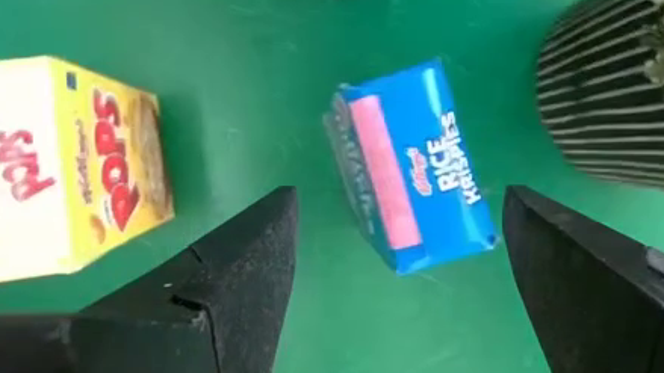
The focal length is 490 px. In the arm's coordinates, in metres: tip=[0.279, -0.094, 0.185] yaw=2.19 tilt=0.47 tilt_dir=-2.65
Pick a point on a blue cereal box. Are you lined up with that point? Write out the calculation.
Blue cereal box: at (406, 186)
Going straight down, the gripper lands at: (384, 199)
Offset right in the image ~ 0.007 m
Offset up in the image ~ 0.005 m
Image right, in the arm's axes = (cos(yaw), sin(yaw)) = (cos(2.19), sin(2.19)) = (-0.580, 0.814)
Image up, in the arm's axes = (-sin(yaw), cos(yaw)) = (-0.814, -0.580)
Move = offset right * image right + offset up * image up = 0.007 * (-0.580, 0.814) + 0.005 * (-0.814, -0.580) = (-0.008, 0.003) m
New position = tip + move = (0.279, -0.094) + (-0.008, 0.003) = (0.271, -0.091) m
Length of the move = sqrt((-0.008)**2 + 0.003**2) = 0.009 m
Lined up (within 0.02 m)? 0.009 < 0.02, so yes
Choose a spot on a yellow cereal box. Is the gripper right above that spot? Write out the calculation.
Yellow cereal box: at (44, 186)
Going straight down, the gripper lands at: (384, 199)
Offset right in the image ~ -0.115 m
Offset up in the image ~ 0.004 m
Image right, in the arm's axes = (cos(yaw), sin(yaw)) = (cos(2.19), sin(2.19)) = (-0.580, 0.814)
Image up, in the arm's axes = (-sin(yaw), cos(yaw)) = (-0.814, -0.580)
Move = offset right * image right + offset up * image up = -0.115 * (-0.580, 0.814) + 0.004 * (-0.814, -0.580) = (0.063, -0.096) m
New position = tip + move = (0.279, -0.094) + (0.063, -0.096) = (0.342, -0.190) m
Length of the move = sqrt(0.063**2 + (-0.096)**2) = 0.115 m
Lined up (within 0.02 m)? 0.115 >= 0.02, so no
